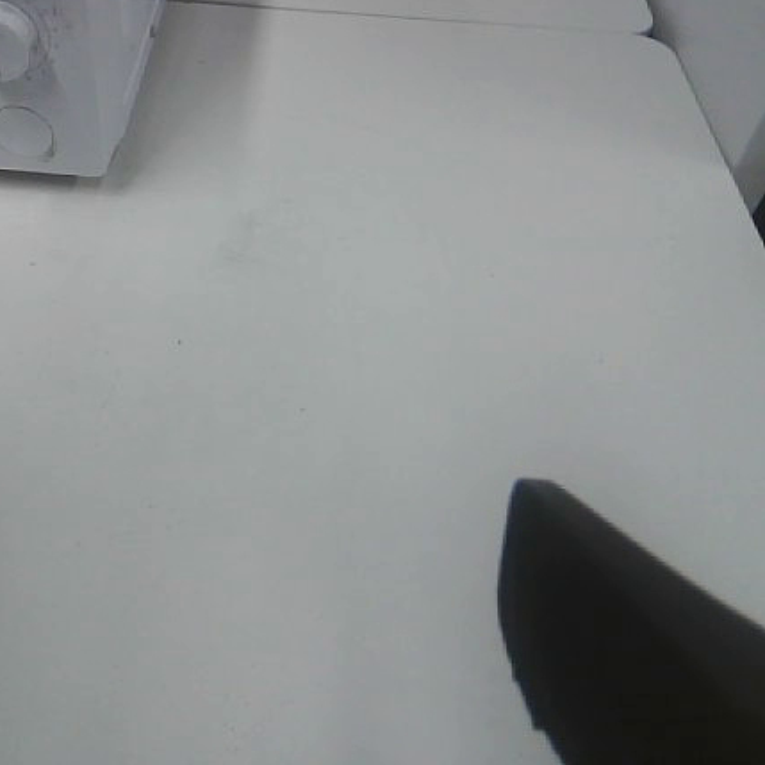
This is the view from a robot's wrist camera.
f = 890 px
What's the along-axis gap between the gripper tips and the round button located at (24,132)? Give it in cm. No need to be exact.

~41 cm.

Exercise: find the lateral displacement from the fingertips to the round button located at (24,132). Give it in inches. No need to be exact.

5 in left.

